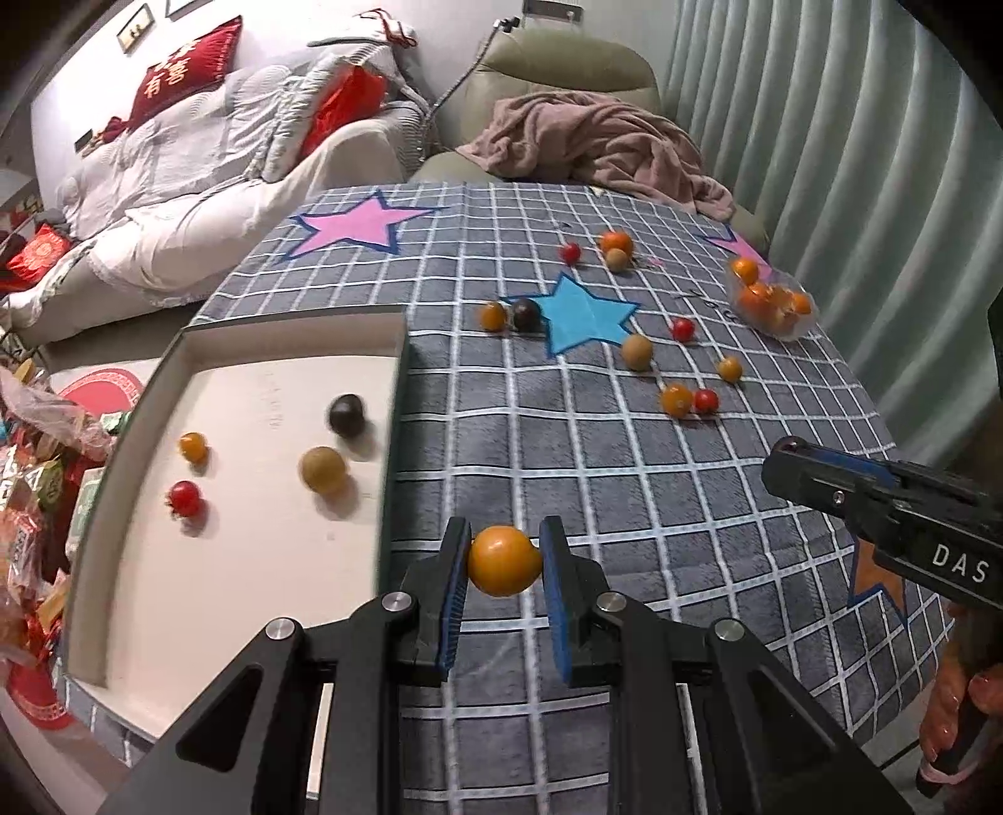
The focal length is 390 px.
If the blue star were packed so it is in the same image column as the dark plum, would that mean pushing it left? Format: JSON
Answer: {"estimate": "yes"}
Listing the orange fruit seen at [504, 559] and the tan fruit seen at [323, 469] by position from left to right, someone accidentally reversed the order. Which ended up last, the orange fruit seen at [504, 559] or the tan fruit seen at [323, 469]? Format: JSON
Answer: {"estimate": "the tan fruit"}
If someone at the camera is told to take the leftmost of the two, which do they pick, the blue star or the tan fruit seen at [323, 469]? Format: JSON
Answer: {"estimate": "the tan fruit"}
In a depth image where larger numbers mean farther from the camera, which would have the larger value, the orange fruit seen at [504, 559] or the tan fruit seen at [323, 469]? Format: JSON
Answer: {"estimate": "the tan fruit"}
